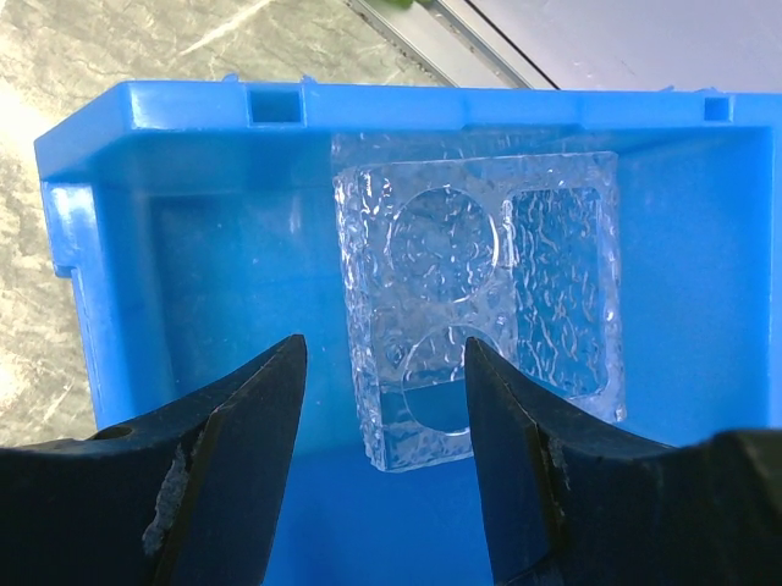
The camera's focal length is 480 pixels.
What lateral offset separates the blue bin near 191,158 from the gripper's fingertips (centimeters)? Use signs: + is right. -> -5.2
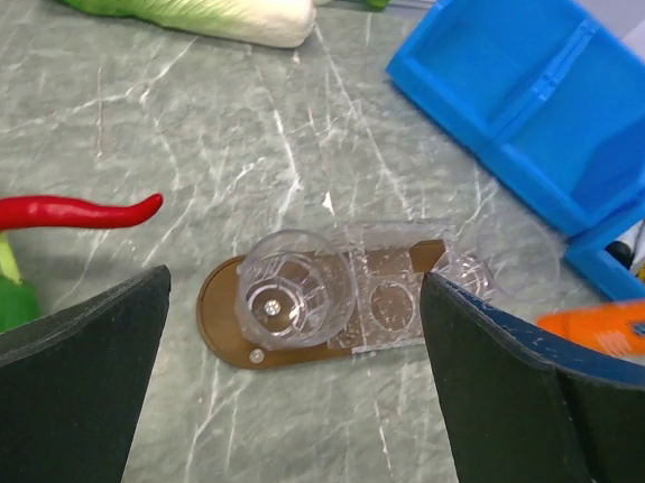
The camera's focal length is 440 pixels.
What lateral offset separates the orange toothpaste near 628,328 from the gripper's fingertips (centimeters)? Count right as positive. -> 18.2
